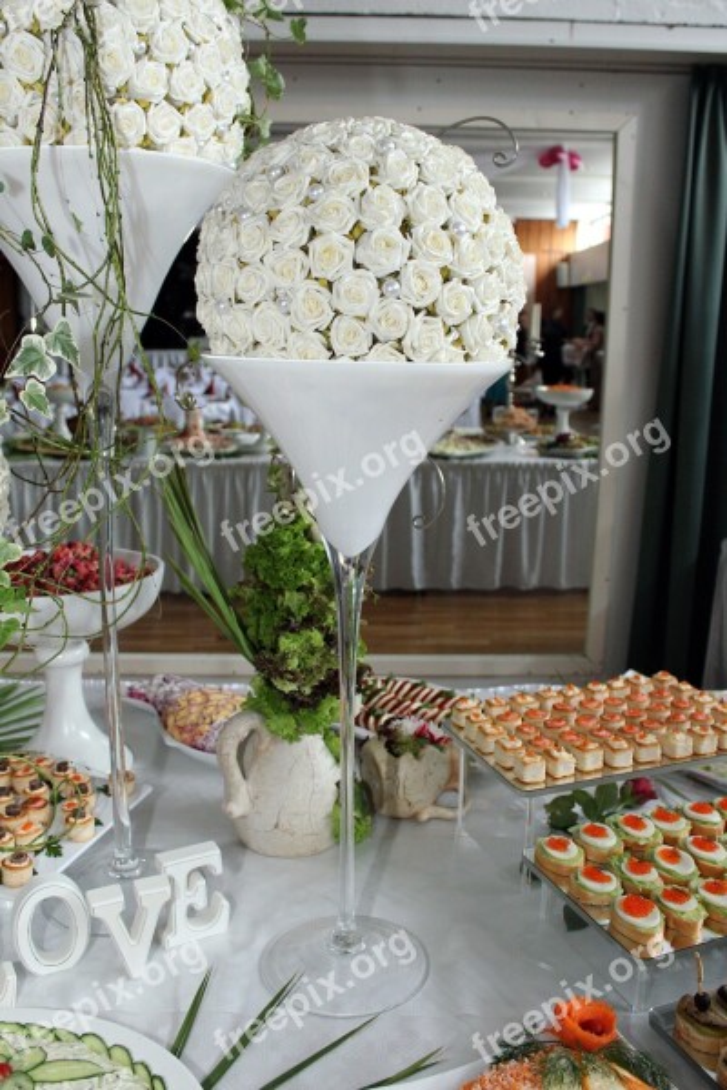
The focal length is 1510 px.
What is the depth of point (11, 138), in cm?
155.3
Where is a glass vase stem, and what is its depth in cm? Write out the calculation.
Position in the image: (111, 647)
Edges: (104, 389), (122, 876)
Span in the image = sqrt((122 - 104)^2 + (876 - 389)^2) = 487 px
Actual span: about 56.3 cm
Distance from the camera = focal length * actual span / span in the image = 1510 * 56.3 / 487 = 174.6 cm
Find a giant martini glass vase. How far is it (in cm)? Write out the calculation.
Position in the image: (349, 515)
Edges: (349, 1016), (355, 362)
Span in the image = sqrt((355 - 349)^2 + (1016 - 362)^2) = 654 px
Actual span: about 65.4 cm
Distance from the camera = focal length * actual span / span in the image = 1510 * 65.4 / 654 = 151.0 cm
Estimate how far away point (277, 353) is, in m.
1.431
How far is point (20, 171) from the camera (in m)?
1.560
